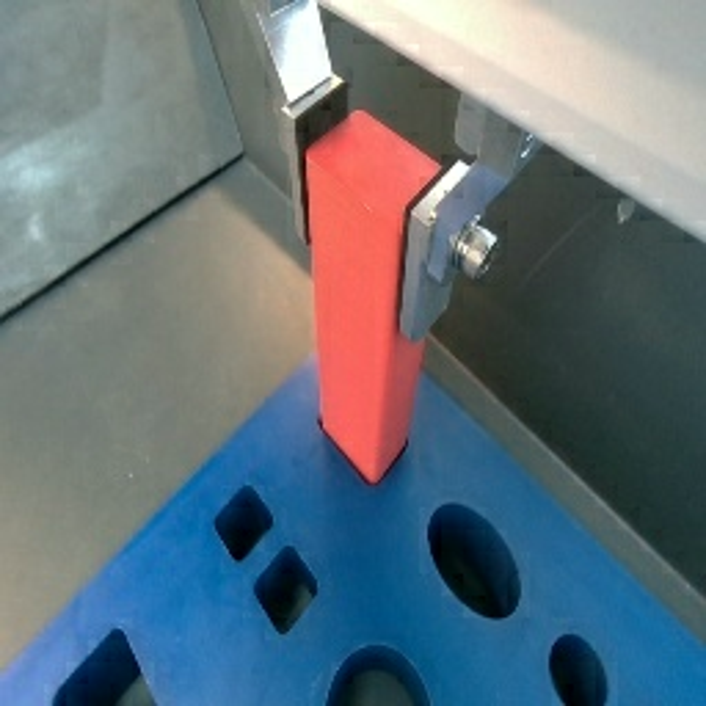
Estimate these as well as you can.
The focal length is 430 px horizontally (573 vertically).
Input: Looking at this photo, what's the depth of point (643, 100)? No need to be exact.
Output: 6cm
Input: What's the distance to point (177, 92) from the camera position? No need to be exact.
Output: 40cm
Input: please estimate depth for point (654, 619)
No need to be exact.
Output: 18cm
Input: Are the camera and point (550, 588) separated by more than 10cm?
Output: Yes
Input: Ranking point (78, 326) and point (97, 431) by distance from the camera, which comes out farther?
Output: Point (78, 326)
Input: From the viewpoint of this shot, is point (235, 318) under 70cm away?
Output: Yes
